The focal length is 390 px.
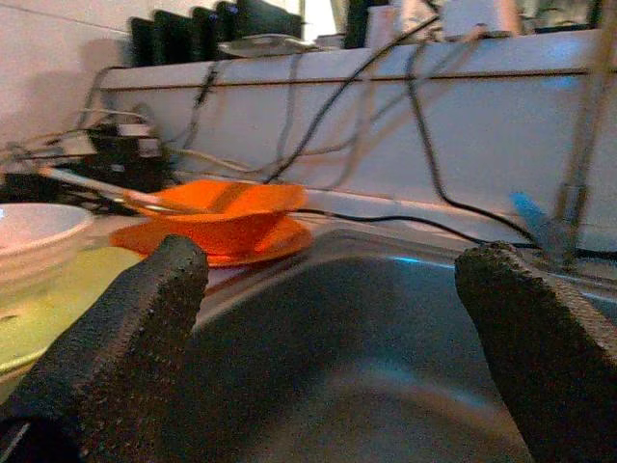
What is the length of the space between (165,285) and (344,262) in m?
0.375

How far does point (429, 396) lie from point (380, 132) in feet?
1.063

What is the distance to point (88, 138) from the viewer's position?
0.694 m

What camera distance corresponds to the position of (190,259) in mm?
88

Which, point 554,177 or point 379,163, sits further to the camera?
point 379,163

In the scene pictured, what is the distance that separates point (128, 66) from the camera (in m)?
0.877

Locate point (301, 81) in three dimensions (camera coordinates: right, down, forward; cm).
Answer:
(-0.8, -20.8, 55.1)

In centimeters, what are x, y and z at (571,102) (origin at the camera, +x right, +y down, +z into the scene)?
(26.7, -12.6, 38.8)

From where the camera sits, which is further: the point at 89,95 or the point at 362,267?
the point at 89,95

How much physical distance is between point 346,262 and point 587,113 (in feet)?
0.896

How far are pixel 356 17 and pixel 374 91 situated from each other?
14.6 centimetres

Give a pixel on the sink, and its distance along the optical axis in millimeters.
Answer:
(386, 387), 453 millimeters

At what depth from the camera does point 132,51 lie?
81.5 centimetres

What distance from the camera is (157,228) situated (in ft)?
1.292

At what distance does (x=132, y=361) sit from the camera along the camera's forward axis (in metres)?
0.061

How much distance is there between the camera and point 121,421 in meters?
0.059

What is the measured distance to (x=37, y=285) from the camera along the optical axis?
26.7cm

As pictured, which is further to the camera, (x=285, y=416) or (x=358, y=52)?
(x=358, y=52)
